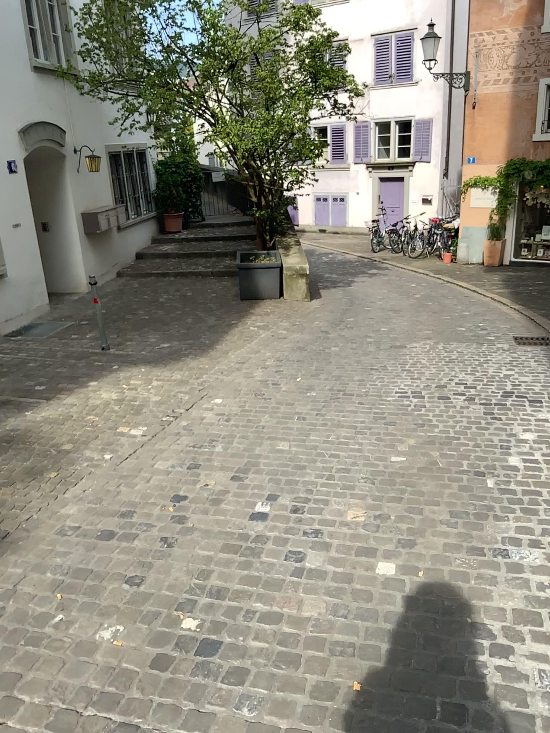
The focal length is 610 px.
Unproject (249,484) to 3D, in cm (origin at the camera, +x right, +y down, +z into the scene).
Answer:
(-14, 71, 344)

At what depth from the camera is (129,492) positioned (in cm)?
339

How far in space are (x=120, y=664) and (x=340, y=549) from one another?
108cm

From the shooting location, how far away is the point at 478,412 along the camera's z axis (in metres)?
4.41

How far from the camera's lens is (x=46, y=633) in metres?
2.30

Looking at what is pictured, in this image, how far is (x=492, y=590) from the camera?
2426 mm

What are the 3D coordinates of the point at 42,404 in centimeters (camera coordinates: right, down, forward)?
(-182, 36, 480)

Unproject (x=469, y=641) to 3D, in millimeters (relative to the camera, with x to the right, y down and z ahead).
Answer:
(693, 1001, 2156)

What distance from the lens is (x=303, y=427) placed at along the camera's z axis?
427 cm

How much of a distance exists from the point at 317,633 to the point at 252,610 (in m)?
0.29

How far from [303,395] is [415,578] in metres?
2.52

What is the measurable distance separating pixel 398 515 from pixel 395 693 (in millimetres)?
1152

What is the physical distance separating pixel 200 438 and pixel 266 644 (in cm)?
206

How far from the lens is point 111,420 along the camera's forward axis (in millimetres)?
4473

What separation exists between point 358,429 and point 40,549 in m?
2.17

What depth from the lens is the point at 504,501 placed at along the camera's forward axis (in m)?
3.10

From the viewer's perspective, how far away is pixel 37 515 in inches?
125

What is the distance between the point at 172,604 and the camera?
7.99 ft
